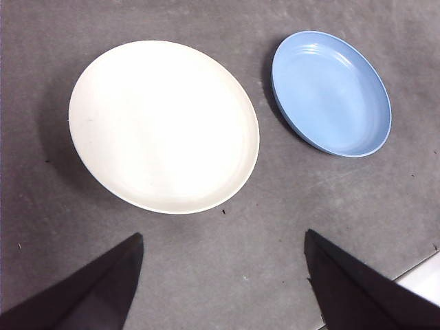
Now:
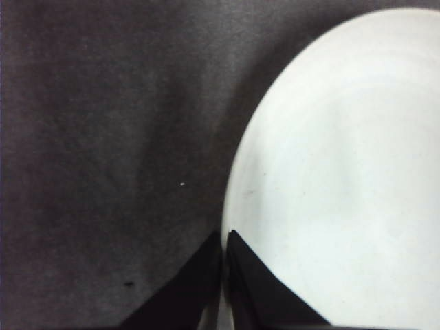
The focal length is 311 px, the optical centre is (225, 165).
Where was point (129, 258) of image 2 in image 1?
[46, 152]
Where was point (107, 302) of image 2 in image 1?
[37, 170]
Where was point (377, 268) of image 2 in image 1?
[170, 148]
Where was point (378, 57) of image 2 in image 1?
[152, 63]
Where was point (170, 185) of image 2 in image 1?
[63, 122]
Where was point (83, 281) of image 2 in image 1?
[24, 162]
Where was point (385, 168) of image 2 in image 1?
[167, 108]
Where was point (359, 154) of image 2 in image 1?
[153, 103]
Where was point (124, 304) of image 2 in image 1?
[45, 171]
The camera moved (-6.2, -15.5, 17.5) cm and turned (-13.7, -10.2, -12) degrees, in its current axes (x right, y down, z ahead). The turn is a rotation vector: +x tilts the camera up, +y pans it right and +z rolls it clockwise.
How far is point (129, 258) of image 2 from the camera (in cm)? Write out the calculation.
Match in image 1: (46, 152)
Lens distortion: small
Without the rotation = (46, 152) rotated by (13.7, 10.2, 12) degrees = (120, 49)
Shift in y = 49 - 258 = -209 px
Pixels from centre = 49 - 165 = -116 px
Depth = (focal length * move down - pixels from centre * move ahead) / shift = (311 * (-15.5) - (-116) * 17.5) / (-209) = (-4820.5 - (-2030)) / (-209) = -2790.5 / (-209) = 13.4 cm
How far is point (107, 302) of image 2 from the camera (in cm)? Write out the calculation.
Match in image 1: (37, 170)
Lens distortion: small
Without the rotation = (37, 170) rotated by (13.7, 10.2, 12) degrees = (111, 65)
Shift in y = 65 - 302 = -237 px
Pixels from centre = 65 - 165 = -100 px
Depth = (focal length * move down - pixels from centre * move ahead) / shift = (311 * (-15.5) - (-100) * 17.5) / (-237) = (-4820.5 - (-1750)) / (-237) = -3070.5 / (-237) = 13.0 cm
